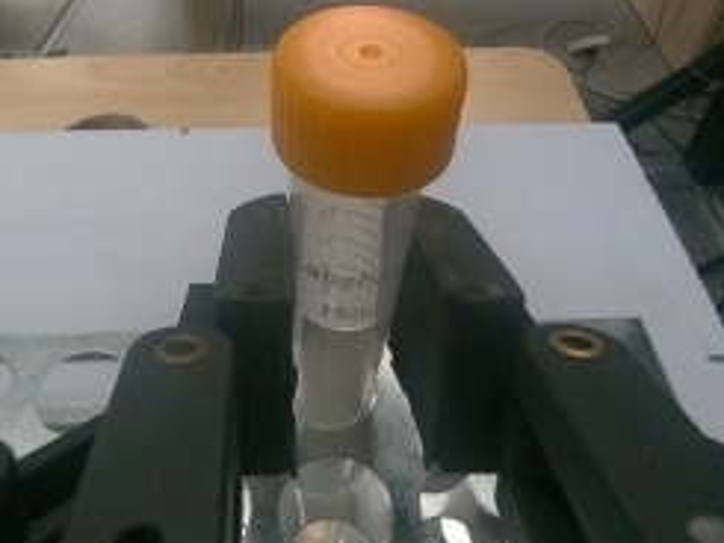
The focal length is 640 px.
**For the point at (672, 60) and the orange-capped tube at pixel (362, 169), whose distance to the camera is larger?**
point at (672, 60)

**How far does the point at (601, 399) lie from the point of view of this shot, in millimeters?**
68

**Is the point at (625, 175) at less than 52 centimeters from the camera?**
Yes.

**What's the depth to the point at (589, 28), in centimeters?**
173.7

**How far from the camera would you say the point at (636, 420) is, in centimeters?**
6.5

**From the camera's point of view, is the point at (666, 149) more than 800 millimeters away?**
Yes.

